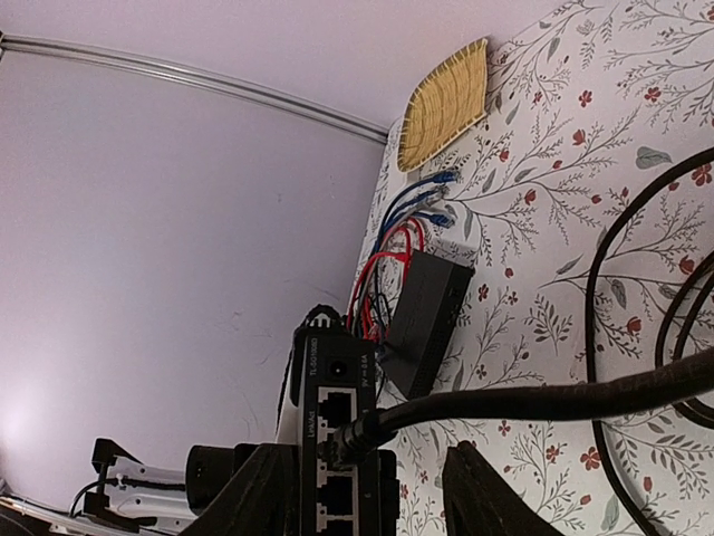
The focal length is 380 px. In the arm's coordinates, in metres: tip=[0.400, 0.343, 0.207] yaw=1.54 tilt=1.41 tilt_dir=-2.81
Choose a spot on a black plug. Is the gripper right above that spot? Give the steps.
Black plug: at (355, 433)
Spot straight below the gripper: (364, 461)
Gap right in the image ≈ 0.003 m
Gap up in the image ≈ 0.006 m
Image right, in the arm's axes = (cos(yaw), sin(yaw)) = (cos(1.54), sin(1.54)) = (0.031, 1.000)
Image up, in the arm's axes = (-sin(yaw), cos(yaw)) = (-1.000, 0.031)
Move = gap right · image right + gap up · image up = 0.003 · (0.031, 1.000) + 0.006 · (-1.000, 0.031) = (-0.006, 0.003) m
Goal = tip + move = (0.400, 0.343) + (-0.006, 0.003) = (0.394, 0.346) m
Distance to move = √((-0.006)² + 0.003²) = 0.007 m
Lined up (within 0.02 m)? 0.007 < 0.02, so yes
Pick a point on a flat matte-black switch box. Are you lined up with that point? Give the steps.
Flat matte-black switch box: at (334, 385)
Spot straight below the gripper: (364, 461)
Gap right in the image ≈ -0.018 m
Gap up in the image ≈ 0.029 m
Image right, in the arm's axes = (cos(yaw), sin(yaw)) = (cos(1.54), sin(1.54)) = (0.031, 1.000)
Image up, in the arm's axes = (-sin(yaw), cos(yaw)) = (-1.000, 0.031)
Move = gap right · image right + gap up · image up = -0.018 · (0.031, 1.000) + 0.029 · (-1.000, 0.031) = (-0.030, -0.017) m
Goal = tip + move = (0.400, 0.343) + (-0.030, -0.017) = (0.370, 0.326) m
Distance to move = √((-0.030)² + (-0.017)²) = 0.034 m
Lined up (within 0.02 m)? 0.034 ≥ 0.02, so no
